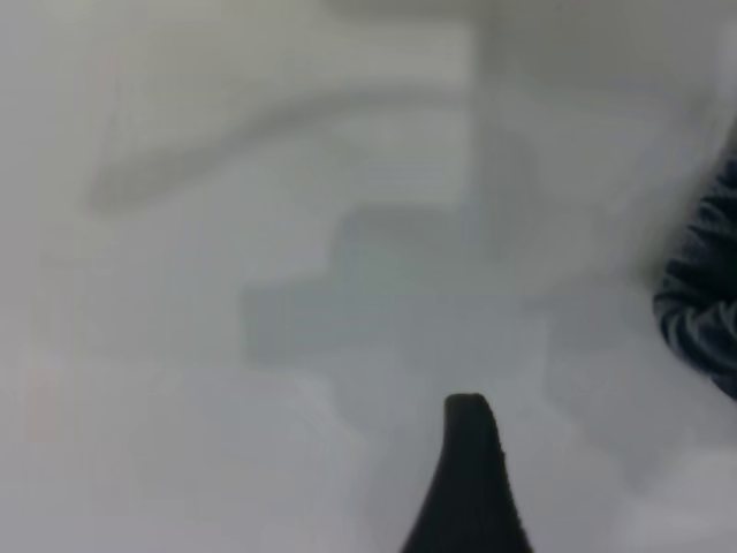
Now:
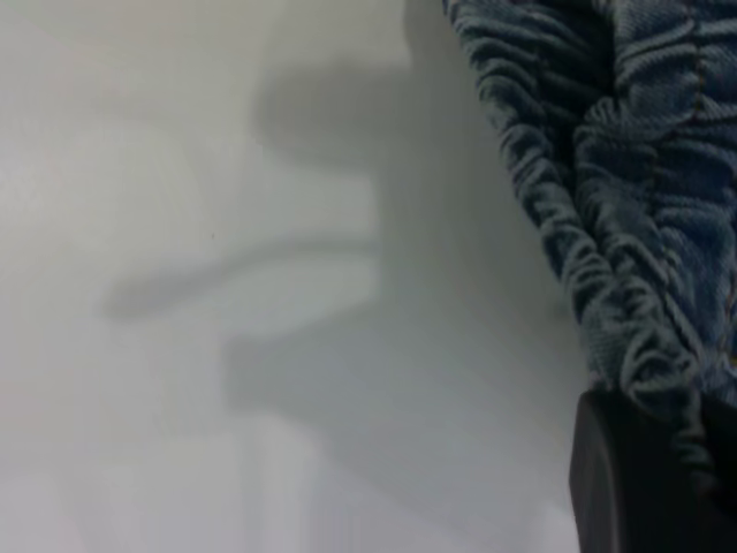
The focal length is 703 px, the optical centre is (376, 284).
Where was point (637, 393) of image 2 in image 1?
moved
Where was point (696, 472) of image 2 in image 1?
on the gripper
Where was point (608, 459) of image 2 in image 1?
on the gripper
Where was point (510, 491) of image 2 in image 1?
out of view
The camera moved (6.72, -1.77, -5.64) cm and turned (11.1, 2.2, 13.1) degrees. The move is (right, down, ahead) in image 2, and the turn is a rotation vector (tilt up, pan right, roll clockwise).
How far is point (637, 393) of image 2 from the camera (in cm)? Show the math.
Same point in image 1: it moved, so can't triangulate
Depth ≈ 12.1 cm
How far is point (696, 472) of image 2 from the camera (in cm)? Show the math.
Same point in image 1: it moves with the camera, so can't triangulate
Depth ≈ 10.0 cm
